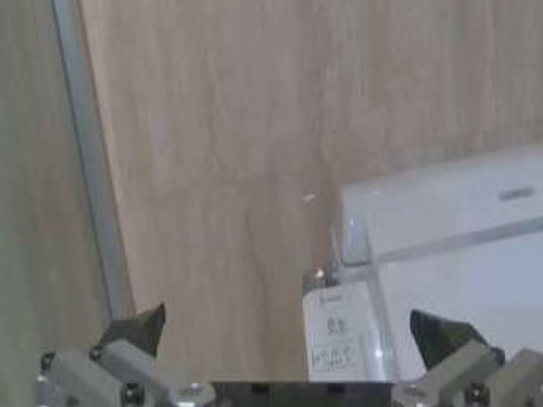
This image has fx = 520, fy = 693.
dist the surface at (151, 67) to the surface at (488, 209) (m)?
roughly 0.544 m
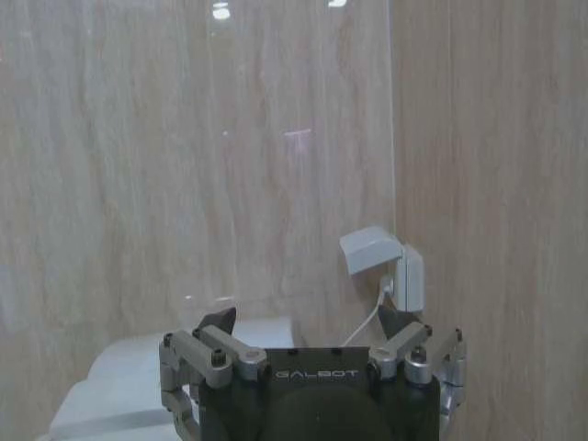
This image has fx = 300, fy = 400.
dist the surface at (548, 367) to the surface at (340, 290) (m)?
roughly 0.466 m
